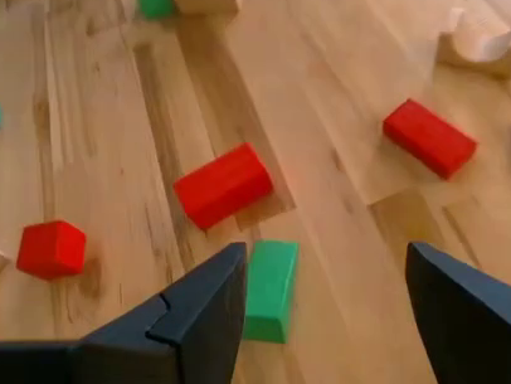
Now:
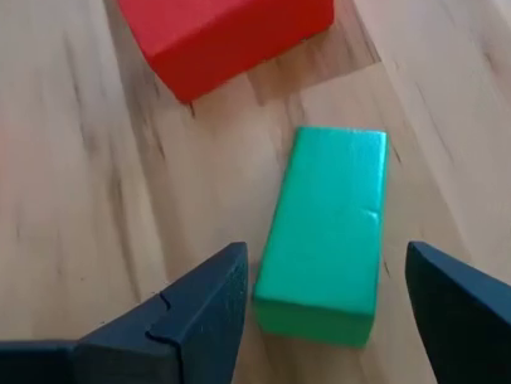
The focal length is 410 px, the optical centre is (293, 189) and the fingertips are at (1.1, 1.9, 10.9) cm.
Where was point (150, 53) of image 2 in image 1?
[189, 212]
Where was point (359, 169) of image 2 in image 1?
[284, 259]
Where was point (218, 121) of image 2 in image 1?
[219, 239]
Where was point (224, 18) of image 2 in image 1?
[224, 194]
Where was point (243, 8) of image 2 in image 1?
[232, 189]
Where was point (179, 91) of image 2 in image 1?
[200, 225]
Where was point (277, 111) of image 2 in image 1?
[247, 233]
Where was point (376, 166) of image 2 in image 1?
[292, 258]
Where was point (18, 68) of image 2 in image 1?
[119, 216]
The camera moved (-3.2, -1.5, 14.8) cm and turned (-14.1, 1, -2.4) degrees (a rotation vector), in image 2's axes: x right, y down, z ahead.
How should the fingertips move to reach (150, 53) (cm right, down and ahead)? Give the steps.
Match in image 1: (189, 212)
Lens distortion: small
With the camera's turn undone = (189, 212) rotated by (14.1, -1, 2.4) degrees = (181, 105)
Disparity in y = 105 - 53 = 52 px
Pixels from centre = 105 - 189 = -84 px
Depth = (focal length * move down - pixels from centre * move ahead) / disparity = (410 * (-1.5) - (-84) * 14.8) / 52 = (-615 - (-1243.2)) / 52 = 628.2 / 52 = 12.1 cm
Right of the camera = (x - centre x) * depth / focal length = (150 - 293) * 12.1 / 410 = -4.2 cm
Down from the camera = (y - centre y) * depth / focal length = (53 - 189) * 12.1 / 410 = -4.0 cm
Offset = (right, down, depth) - fingertips = (-4.2, -4.0, 12.1) - (1.1, 1.9, 10.9) = (-5.3, -5.9, 1.2) cm
If I closed now, would that point be between the fingertips? no
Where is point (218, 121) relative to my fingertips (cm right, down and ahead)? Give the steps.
Match in image 1: (219, 239)
Lens distortion: small, but the parallax is too slight for a reliable depth
Depth ≈ 14.0 cm
Right of the camera = (x - centre x) * depth / focal length = (218 - 293) * 14.0 / 410 = -2.6 cm
Down from the camera = (y - centre y) * depth / focal length = (121 - 189) * 14.0 / 410 = -2.3 cm
Offset = (right, down, depth) - fingertips = (-2.6, -2.3, 14.0) - (1.1, 1.9, 10.9) = (-3.7, -4.2, 3.1) cm
If I closed now, would that point be between the fingertips? no
